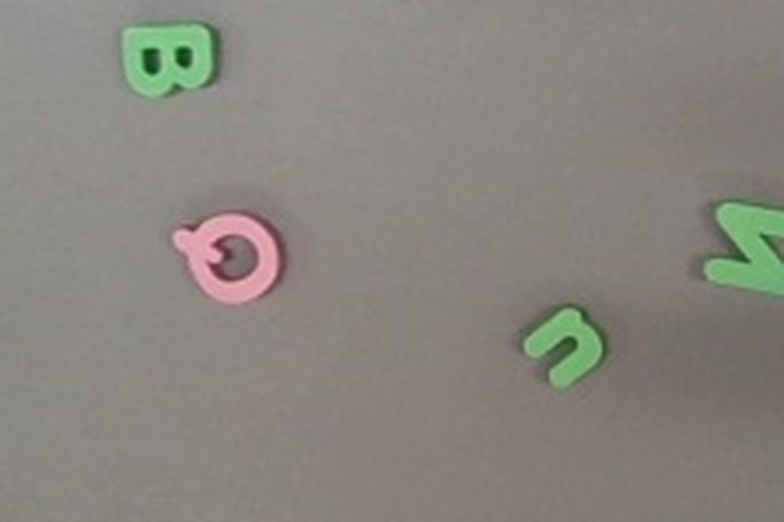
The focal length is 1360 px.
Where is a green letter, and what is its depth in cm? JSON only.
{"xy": [169, 57], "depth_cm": 47.6}
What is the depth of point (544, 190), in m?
0.48
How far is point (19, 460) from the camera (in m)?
0.51
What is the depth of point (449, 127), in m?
0.48
